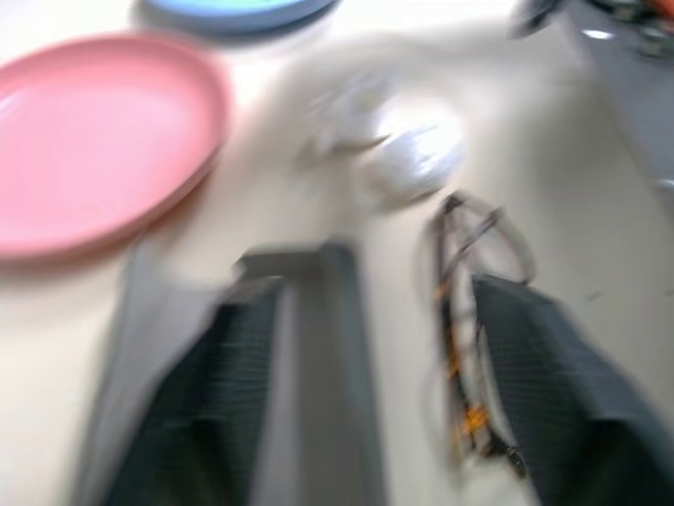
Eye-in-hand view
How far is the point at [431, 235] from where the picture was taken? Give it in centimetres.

22.8 cm from the camera.

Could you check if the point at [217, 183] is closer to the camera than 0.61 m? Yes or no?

Yes

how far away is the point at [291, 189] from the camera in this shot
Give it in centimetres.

Its depth is about 25.4 cm.

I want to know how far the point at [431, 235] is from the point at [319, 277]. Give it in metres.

My estimate is 0.066 m.

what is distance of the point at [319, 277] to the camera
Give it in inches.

The point at [319, 277] sits about 8.6 in away.

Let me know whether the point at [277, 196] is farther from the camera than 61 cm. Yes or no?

No

